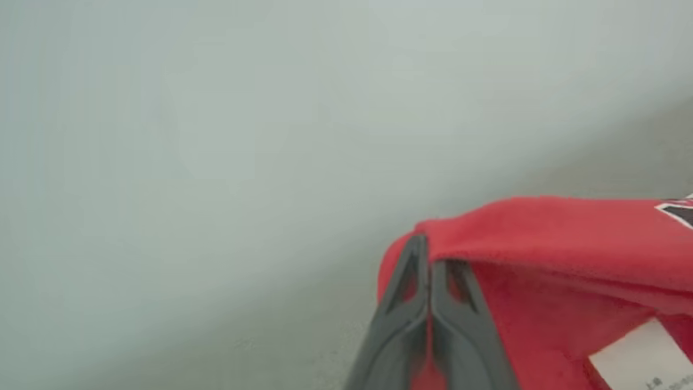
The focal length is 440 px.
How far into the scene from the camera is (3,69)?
349mm

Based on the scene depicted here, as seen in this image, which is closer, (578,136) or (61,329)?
(61,329)

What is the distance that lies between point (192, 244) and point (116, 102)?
5.78 inches

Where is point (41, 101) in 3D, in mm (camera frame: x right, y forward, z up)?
(-227, 364, 70)

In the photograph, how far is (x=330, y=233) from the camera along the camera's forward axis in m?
0.493

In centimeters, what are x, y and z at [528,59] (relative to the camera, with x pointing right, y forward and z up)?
(20.0, 45.9, 15.1)

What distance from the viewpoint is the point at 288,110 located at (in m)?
0.417

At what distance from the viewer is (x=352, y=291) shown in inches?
14.05

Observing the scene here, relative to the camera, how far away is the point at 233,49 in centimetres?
38.0

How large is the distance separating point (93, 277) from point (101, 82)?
18.6 cm

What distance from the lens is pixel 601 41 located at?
0.474 meters

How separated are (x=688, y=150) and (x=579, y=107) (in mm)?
176

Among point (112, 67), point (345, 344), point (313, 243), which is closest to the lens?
point (345, 344)

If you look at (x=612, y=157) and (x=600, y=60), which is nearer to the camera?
(x=612, y=157)

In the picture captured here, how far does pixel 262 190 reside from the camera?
44.7 centimetres

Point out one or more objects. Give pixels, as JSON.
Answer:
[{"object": "white care label", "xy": [654, 372]}]

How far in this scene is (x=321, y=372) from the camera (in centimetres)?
29.8

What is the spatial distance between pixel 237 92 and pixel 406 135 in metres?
0.171
